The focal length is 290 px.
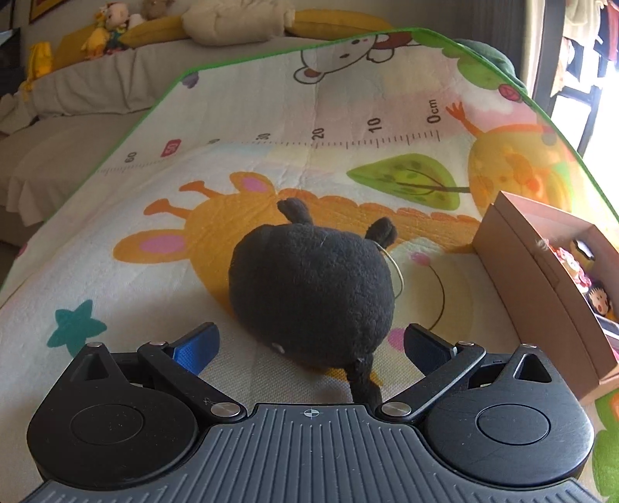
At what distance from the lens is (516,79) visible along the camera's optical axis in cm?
43.2

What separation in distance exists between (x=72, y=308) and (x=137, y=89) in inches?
46.25

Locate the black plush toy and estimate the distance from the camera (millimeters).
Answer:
[309, 294], 125 millimeters

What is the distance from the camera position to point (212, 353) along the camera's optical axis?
0.406ft

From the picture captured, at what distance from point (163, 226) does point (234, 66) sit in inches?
21.04

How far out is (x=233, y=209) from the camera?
0.838 ft

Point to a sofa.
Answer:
(77, 96)

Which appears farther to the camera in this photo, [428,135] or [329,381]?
[428,135]

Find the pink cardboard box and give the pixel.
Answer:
(542, 294)

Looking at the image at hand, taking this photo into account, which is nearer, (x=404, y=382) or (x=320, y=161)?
(x=404, y=382)

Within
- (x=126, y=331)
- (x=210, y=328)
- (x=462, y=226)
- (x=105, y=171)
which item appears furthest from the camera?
(x=105, y=171)

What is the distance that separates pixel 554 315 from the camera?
0.479 ft

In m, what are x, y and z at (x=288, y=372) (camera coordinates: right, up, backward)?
(-0.012, -0.065, -0.152)

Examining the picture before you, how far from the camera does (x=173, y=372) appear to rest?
0.074m

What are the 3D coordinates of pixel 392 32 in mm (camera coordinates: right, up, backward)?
(173, 470, -459)

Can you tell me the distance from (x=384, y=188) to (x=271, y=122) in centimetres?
28.8

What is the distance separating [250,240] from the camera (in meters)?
0.140

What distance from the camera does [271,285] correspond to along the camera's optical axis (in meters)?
0.129

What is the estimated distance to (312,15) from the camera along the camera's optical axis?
737 millimetres

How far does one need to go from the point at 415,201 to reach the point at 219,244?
0.775 ft
